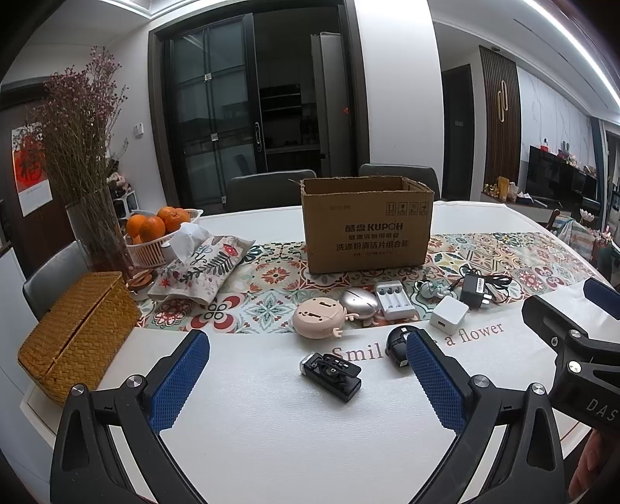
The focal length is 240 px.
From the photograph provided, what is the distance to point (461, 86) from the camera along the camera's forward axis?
6.589ft

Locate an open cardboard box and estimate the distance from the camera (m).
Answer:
[368, 225], 0.378 m

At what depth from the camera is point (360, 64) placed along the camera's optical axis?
3.658ft

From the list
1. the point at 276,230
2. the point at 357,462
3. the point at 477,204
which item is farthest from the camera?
the point at 477,204

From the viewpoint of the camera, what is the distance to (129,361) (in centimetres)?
27.2

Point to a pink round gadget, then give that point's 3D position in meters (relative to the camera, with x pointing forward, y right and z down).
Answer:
[319, 317], at (0.297, 0.015, 0.068)

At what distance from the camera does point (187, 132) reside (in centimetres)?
144.2

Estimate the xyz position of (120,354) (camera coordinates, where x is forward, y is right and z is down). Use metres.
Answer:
(0.281, -0.307, 0.150)

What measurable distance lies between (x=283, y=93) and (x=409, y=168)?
120.8 cm

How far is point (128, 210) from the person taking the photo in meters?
1.447

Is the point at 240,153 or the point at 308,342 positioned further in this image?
the point at 240,153

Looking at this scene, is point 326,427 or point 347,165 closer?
point 326,427

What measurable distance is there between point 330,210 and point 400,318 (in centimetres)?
19.6

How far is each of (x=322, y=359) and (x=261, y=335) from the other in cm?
10.6

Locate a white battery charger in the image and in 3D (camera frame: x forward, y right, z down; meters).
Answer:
(394, 299), at (0.350, 0.135, 0.056)

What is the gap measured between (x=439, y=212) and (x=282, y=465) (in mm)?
780

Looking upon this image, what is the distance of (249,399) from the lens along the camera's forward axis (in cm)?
23.5

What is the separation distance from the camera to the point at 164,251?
45.8cm

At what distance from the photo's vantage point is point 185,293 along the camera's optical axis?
36.1 centimetres

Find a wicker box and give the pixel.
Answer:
(74,337)

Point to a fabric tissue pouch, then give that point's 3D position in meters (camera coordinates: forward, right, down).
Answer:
[202,267], at (0.385, -0.182, 0.007)

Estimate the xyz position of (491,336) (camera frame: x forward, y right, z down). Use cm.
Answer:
(26.0, 27.1, 10.7)

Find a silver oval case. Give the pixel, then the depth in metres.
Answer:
[359, 303], 0.322 metres
